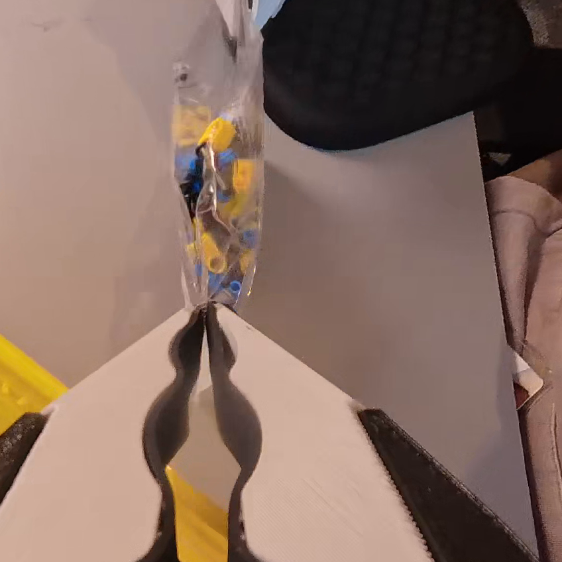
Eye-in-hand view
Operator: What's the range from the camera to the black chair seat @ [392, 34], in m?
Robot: approximately 0.340 m
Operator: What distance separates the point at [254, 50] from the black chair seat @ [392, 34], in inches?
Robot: approximately 6.3 in
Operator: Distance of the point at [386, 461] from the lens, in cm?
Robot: approximately 8.5 cm
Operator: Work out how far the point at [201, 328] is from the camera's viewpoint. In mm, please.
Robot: approximately 131 mm
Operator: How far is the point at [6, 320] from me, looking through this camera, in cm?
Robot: approximately 23.3 cm
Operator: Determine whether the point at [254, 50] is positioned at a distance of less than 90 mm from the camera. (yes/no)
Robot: no
